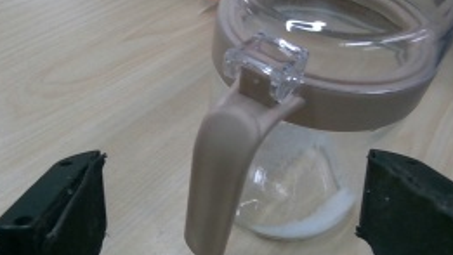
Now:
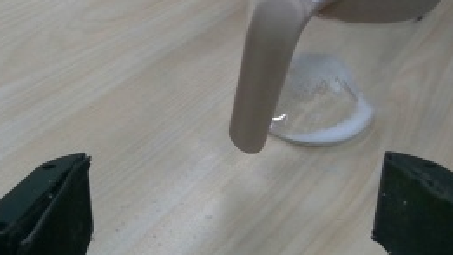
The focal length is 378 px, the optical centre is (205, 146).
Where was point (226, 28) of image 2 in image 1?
[197, 92]
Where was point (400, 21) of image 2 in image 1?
[375, 128]
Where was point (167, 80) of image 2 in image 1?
[128, 156]
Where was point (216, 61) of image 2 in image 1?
[183, 132]
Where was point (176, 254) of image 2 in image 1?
out of view
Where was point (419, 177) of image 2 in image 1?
on the gripper
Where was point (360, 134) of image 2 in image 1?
[338, 223]
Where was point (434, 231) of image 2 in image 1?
on the gripper
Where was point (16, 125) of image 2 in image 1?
out of view
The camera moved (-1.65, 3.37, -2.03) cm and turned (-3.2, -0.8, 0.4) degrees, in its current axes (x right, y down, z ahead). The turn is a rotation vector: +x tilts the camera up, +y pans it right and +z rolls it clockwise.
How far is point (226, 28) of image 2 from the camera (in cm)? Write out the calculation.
Same point in image 1: (197, 92)
Lens distortion: small
Corrected for the turn = (197, 92) rotated by (3.2, 0.8, -0.4) degrees = (202, 70)
Shift in y = 70 − 28 = 42 px
Pixels from centre = 70 − 146 = -76 px
Depth = (focal length × move down − pixels from centre × move ahead) ÷ shift = (378 × 3.37 − (-76) × (-2.03)) ÷ 42 = (1273.86 − 154.28) ÷ 42 = 1119.58 ÷ 42 = 26.7 cm
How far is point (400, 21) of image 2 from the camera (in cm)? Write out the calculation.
Same point in image 1: (375, 128)
Lens distortion: small
Corrected for the turn = (375, 128) rotated by (3.2, 0.8, -0.4) degrees = (382, 105)
Shift in y = 105 − 21 = 84 px
Pixels from centre = 105 − 146 = -41 px
Depth = (focal length × move down − pixels from centre × move ahead) ÷ shift = (378 × 3.37 − (-41) × (-2.03)) ÷ 84 = (1273.86 − 83.23) ÷ 84 = 1190.63 ÷ 84 = 14.2 cm
